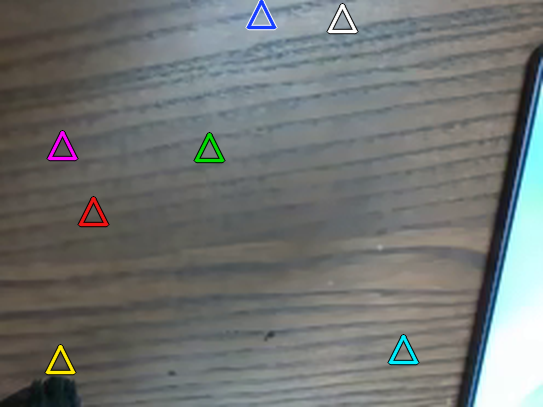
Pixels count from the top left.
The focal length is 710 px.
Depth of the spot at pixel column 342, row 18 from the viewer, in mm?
214 mm

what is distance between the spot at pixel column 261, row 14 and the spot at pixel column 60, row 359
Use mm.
116 mm

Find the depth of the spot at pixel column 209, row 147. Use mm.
216 mm

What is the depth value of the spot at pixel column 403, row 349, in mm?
241 mm

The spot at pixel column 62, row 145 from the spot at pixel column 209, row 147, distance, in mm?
39 mm

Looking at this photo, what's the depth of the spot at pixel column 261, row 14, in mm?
210 mm

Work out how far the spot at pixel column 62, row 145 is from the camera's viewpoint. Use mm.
210 mm

